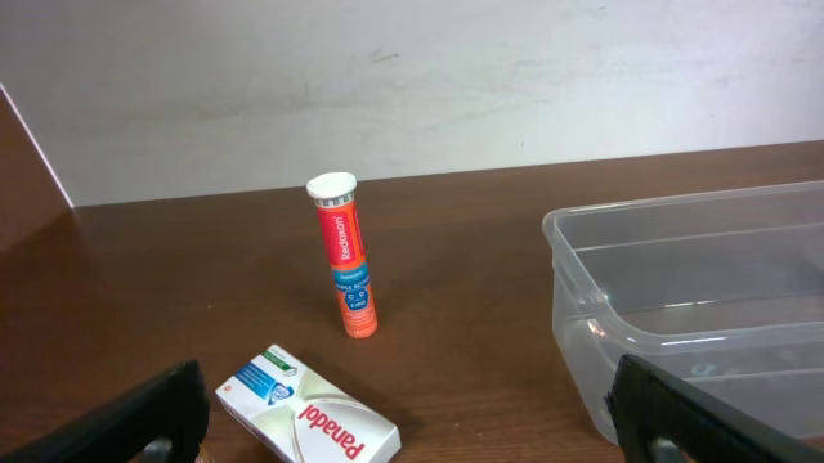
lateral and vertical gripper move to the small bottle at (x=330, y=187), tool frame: left 5.4cm, then down 2.3cm
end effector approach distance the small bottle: 19.3cm
